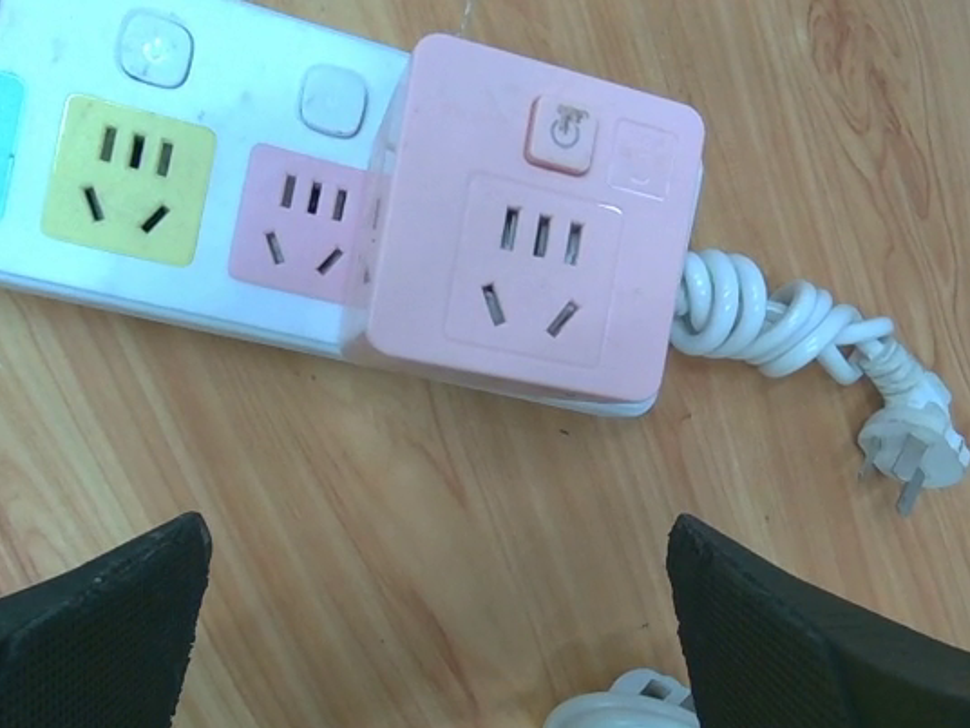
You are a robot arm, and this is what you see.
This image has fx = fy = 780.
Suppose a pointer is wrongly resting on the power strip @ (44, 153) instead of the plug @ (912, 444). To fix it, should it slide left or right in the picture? right
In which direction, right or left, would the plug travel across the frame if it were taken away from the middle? right
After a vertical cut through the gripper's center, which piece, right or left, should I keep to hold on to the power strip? left
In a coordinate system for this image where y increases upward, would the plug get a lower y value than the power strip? yes
